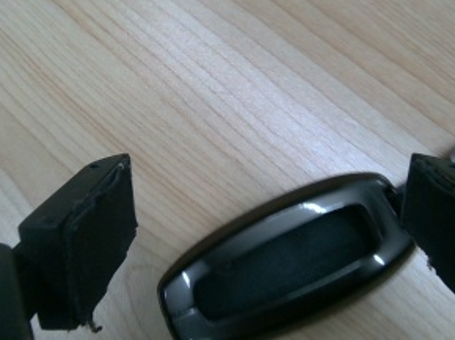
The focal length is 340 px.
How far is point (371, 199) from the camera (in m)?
0.11
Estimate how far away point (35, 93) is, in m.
0.15
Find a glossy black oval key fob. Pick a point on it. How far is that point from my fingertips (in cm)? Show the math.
Where the fingertips would meet: pixel (264, 171), depth: about 11.2 cm
Glossy black oval key fob: pixel (303, 249), depth: about 11.2 cm
Forward = object depth - fingertip depth = 11.2 - 11.2 = 0.0 cm
Right of the fingertips: about 1.3 cm
Down from the fingertips: about 2.6 cm
Total distance = sqrt(forward^2 + right^2 + down^2) = sqrt(0.0^2 + 1.3^2 + 2.6^2) = 2.9 cm
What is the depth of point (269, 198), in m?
0.13
